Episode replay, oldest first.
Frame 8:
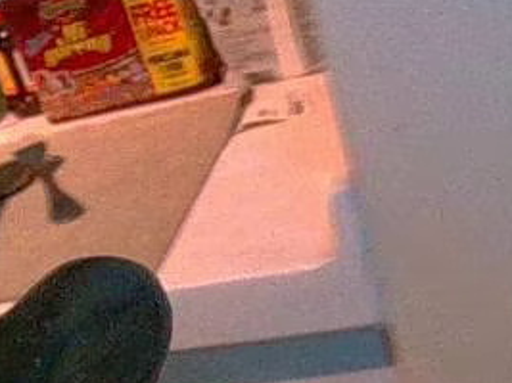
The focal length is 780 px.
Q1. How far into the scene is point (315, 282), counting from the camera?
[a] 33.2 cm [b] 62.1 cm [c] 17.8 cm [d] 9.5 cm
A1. a

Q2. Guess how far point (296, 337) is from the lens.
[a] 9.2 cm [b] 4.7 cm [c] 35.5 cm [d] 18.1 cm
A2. c

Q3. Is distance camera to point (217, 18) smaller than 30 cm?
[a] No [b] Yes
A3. a

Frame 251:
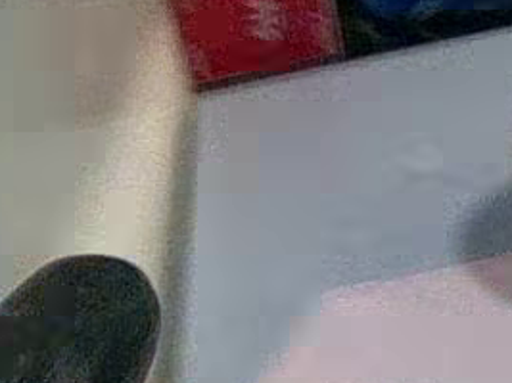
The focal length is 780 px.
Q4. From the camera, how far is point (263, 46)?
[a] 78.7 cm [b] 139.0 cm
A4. a

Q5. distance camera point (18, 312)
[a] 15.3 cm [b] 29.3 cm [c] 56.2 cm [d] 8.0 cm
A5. d

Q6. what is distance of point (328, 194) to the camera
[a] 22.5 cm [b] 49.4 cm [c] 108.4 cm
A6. b

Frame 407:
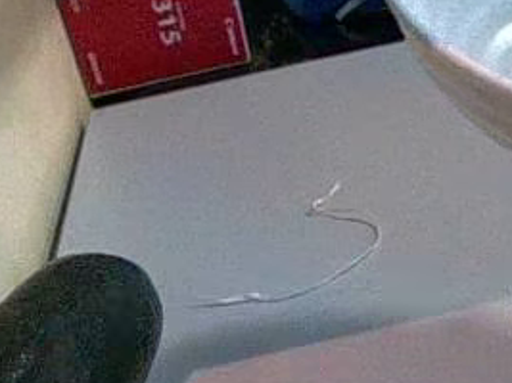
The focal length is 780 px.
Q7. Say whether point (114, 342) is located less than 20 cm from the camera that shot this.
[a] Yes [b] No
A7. a

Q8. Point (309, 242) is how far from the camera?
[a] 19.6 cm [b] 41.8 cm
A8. b

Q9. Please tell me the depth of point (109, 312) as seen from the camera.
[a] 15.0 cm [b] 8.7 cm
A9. b

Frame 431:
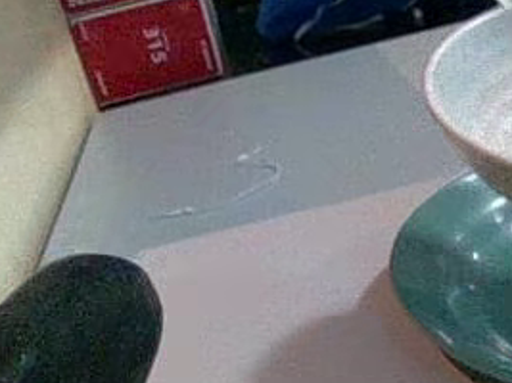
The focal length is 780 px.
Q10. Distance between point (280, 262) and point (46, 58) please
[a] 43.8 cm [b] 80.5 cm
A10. a

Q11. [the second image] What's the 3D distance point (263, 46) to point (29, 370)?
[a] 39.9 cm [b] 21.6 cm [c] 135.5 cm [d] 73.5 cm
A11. d

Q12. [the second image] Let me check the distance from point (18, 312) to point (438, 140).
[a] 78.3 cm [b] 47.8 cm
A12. b

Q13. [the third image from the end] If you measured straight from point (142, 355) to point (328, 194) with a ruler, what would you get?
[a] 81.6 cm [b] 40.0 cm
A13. b

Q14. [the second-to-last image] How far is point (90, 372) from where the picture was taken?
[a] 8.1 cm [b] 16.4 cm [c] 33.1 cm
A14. a

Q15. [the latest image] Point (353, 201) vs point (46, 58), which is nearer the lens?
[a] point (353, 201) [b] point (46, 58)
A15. a

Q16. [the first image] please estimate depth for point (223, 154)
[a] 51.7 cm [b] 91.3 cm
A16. a

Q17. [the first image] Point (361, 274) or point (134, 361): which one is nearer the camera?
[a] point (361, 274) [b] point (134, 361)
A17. b

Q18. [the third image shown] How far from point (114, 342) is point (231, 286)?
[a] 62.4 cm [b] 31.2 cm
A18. b

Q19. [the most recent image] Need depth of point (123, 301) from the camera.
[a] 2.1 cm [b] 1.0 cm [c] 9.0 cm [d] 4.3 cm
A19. c

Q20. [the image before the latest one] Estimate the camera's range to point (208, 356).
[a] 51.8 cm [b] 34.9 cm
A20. b

